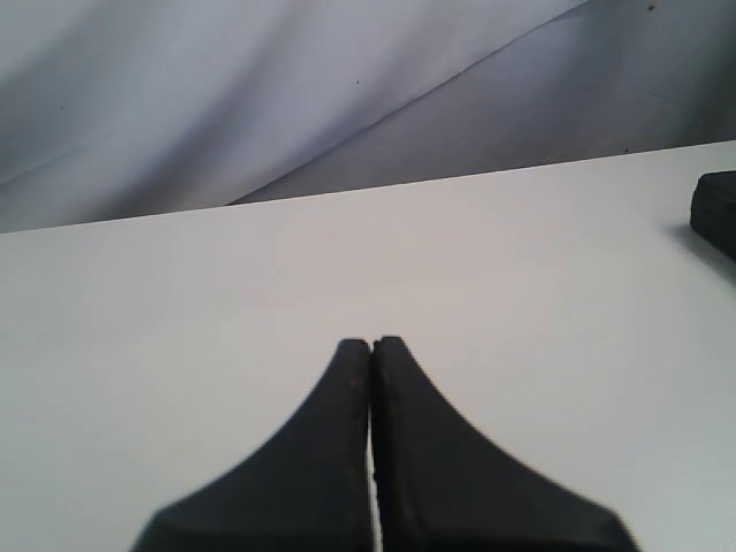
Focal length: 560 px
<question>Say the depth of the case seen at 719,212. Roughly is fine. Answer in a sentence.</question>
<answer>Measured from the camera, the case seen at 719,212 is 0.50 m away.</answer>
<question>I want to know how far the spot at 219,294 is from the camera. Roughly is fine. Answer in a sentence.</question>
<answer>Looking through the camera, the spot at 219,294 is about 0.52 m away.</answer>
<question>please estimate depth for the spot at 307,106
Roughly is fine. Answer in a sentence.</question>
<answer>In camera coordinates, the spot at 307,106 has a depth of 0.93 m.</answer>
